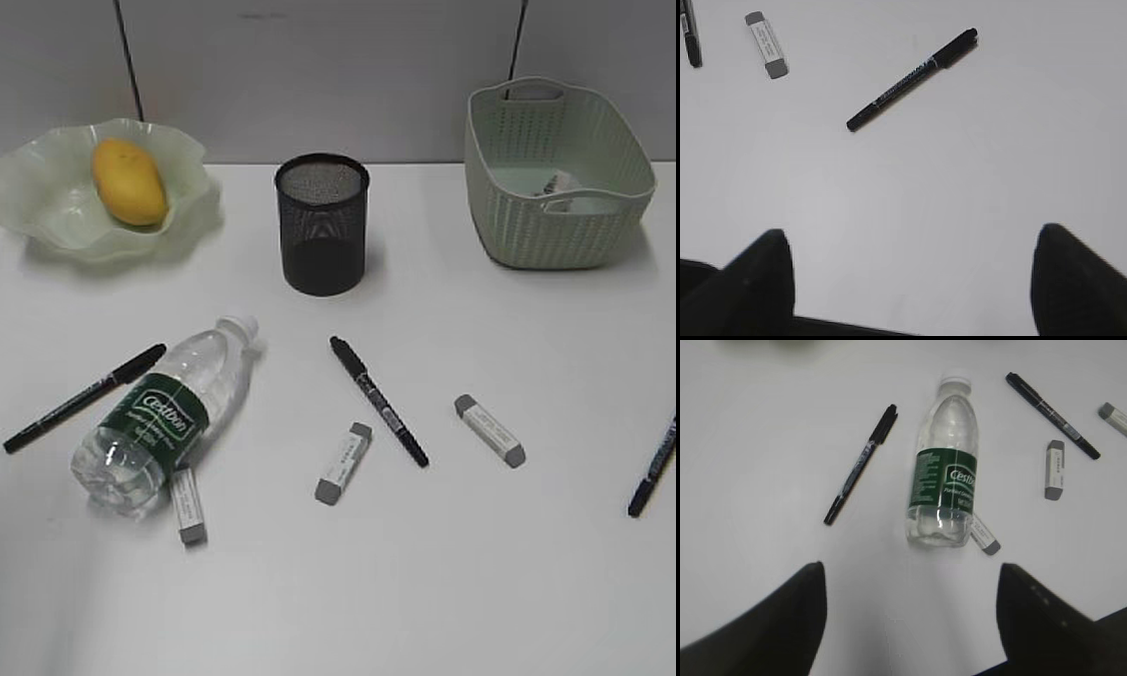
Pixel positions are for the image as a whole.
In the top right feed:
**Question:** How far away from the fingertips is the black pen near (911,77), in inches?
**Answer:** 11.3

